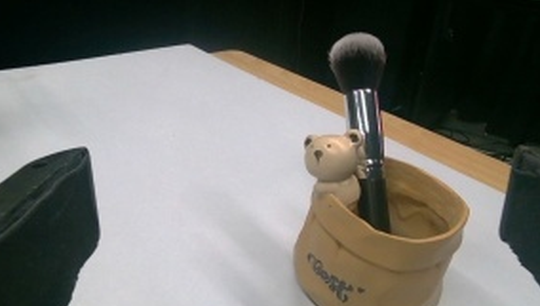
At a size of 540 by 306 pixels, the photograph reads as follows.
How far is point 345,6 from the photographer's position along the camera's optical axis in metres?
1.580

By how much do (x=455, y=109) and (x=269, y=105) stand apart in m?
1.704

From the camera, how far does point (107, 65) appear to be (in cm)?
58.9

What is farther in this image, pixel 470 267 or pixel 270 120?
pixel 270 120

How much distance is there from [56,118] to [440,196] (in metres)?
0.385

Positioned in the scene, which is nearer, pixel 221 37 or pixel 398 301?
pixel 398 301

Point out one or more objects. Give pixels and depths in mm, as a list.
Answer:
- cup (375, 270): 201 mm

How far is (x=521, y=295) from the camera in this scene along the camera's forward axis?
0.877 feet

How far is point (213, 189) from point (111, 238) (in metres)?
0.092

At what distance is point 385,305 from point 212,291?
0.334 feet

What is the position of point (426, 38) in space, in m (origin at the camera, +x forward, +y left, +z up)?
(1.466, -0.560, 0.408)

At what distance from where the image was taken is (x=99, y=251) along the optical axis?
10.77 inches

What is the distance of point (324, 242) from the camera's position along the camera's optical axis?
220 millimetres

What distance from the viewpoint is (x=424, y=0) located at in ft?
4.648

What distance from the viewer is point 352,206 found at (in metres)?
0.215

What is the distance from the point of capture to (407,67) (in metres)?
1.547

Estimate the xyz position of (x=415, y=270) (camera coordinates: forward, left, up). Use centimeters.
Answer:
(19.6, -6.8, -5.5)

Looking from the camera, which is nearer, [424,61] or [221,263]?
[221,263]
